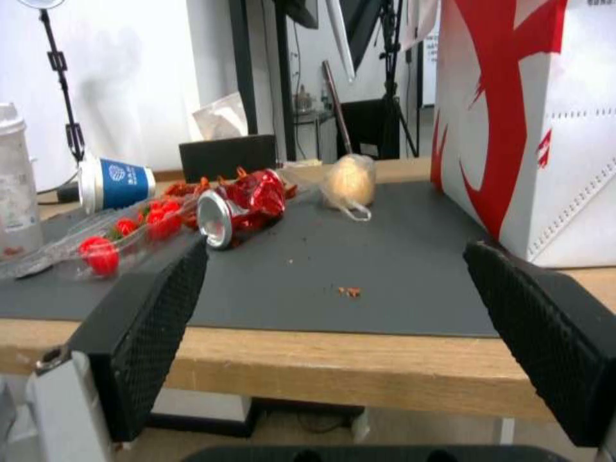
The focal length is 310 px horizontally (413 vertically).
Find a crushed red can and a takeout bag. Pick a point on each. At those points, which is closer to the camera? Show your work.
Crushed red can: at (242, 206), depth ≈ 39.6 cm
Takeout bag: at (525, 135), depth ≈ 25.1 cm
Depths: 25.1 < 39.6
Answer: takeout bag
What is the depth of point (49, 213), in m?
0.68
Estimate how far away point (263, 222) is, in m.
0.44
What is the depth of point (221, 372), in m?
0.21
